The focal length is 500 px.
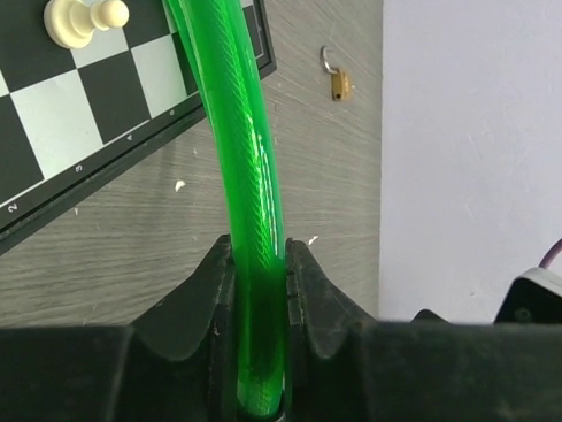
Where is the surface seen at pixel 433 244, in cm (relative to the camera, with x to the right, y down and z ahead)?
(23.2, 5.0, 76.4)

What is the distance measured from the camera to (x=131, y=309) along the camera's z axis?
0.272 meters

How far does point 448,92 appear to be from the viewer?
0.760m

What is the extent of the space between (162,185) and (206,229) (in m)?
0.055

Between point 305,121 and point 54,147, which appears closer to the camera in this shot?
point 54,147

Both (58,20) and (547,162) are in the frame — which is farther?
(547,162)

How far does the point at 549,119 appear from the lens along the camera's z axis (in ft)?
2.327

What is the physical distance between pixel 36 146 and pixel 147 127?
6.8cm

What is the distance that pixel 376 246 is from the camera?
29.66 inches

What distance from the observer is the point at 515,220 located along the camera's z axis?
72.3 centimetres

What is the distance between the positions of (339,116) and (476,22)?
32.8 centimetres

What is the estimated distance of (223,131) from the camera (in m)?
0.106

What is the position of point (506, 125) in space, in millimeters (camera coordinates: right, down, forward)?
(330, -125, 730)

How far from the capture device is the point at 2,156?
17.6 centimetres

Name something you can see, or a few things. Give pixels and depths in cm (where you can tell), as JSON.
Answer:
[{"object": "green cable", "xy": [240, 144]}, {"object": "white pawn", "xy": [82, 17], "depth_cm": 18.9}]

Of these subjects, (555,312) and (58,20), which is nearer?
(58,20)

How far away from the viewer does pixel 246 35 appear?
10.5cm
